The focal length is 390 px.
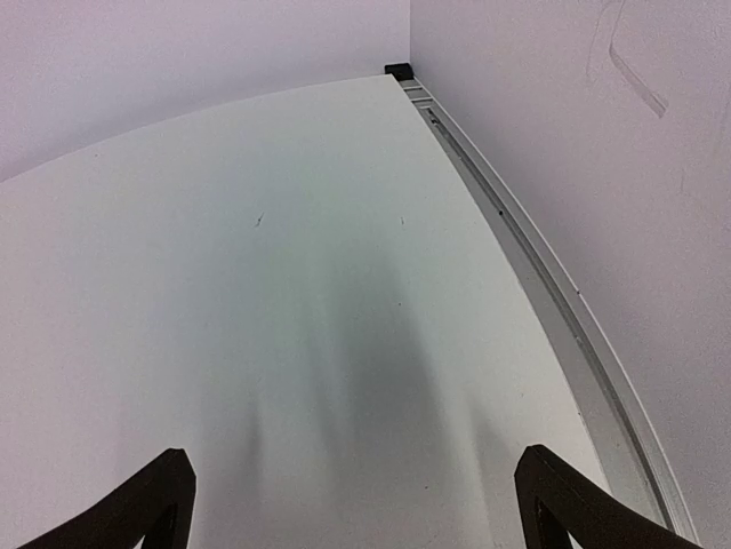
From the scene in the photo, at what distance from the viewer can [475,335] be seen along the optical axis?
0.184m

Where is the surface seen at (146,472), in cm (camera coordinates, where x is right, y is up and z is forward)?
(-5.0, -4.7, 7.6)

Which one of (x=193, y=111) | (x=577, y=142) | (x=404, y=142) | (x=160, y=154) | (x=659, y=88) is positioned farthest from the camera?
(x=193, y=111)

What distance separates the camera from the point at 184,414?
6.55 inches

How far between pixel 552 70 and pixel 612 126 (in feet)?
0.193

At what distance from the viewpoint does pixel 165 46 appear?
0.327 m

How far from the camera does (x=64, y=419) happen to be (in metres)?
0.163

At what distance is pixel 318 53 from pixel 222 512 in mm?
420

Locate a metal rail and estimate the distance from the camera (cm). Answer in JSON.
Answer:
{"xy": [548, 309], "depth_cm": 19.4}

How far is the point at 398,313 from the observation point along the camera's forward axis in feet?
0.641

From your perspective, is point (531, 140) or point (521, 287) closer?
point (521, 287)

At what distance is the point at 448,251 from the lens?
0.219 metres

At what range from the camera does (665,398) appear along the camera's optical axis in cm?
13.9

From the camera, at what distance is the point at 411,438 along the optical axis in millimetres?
155

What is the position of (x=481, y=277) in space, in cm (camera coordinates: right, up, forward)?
(6.7, -0.1, 20.6)

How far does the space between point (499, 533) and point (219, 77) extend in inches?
17.79

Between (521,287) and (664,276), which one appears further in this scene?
(521,287)

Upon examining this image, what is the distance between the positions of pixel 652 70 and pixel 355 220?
0.185 m
